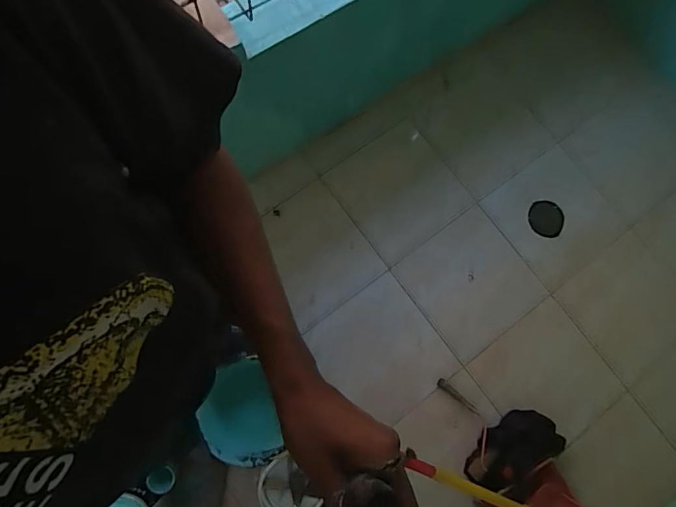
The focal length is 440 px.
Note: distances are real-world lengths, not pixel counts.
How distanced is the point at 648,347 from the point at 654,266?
28.0 cm

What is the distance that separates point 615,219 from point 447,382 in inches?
33.18

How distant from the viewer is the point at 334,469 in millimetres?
315

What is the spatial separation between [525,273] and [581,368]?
355 mm

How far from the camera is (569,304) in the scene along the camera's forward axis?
1511mm

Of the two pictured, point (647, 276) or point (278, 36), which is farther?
point (647, 276)

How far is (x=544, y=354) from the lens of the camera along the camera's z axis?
4.808ft

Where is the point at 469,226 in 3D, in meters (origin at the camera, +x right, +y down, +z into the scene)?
(0.458, -0.094, 1.537)

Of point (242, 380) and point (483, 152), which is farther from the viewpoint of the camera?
point (483, 152)

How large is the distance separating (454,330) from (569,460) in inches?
19.86

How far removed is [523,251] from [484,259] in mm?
147

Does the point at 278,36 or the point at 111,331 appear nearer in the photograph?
the point at 111,331

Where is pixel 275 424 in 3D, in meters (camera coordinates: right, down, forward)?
(-0.166, 0.456, 1.174)

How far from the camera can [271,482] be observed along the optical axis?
114.1cm

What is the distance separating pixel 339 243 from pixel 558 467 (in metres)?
0.959

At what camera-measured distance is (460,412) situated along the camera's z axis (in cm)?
139.2

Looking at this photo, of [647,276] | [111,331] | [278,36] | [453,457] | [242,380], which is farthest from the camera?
[647,276]

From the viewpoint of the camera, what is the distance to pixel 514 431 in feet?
4.466

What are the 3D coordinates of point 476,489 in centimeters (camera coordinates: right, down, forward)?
(39.4, 67.1, 125.2)

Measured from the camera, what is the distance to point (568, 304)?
150.9cm

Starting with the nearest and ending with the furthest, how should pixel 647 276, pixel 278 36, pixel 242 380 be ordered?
pixel 278 36
pixel 242 380
pixel 647 276

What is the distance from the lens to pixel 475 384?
4.648 ft

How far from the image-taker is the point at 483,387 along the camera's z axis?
141.8 centimetres
